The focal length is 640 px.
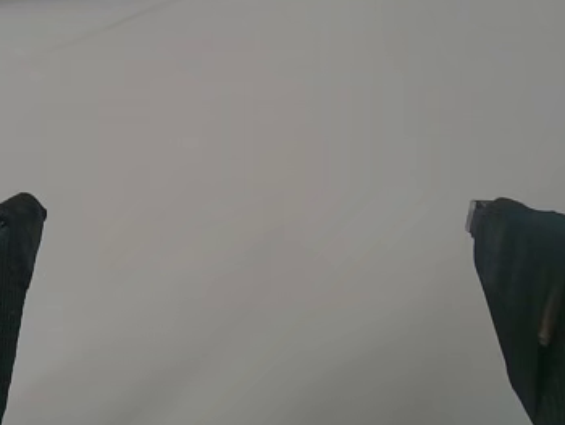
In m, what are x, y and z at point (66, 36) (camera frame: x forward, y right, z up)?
(0.265, -0.094, 0.077)

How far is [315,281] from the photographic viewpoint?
174 millimetres

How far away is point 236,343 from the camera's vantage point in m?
0.160

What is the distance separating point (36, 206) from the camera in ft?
0.327

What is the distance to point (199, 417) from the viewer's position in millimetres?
141

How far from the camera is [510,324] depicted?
94 millimetres

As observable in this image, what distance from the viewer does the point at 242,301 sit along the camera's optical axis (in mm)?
172

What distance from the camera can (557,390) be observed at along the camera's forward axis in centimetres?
8.3

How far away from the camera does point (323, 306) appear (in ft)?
0.543

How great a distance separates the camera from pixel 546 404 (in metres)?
0.086
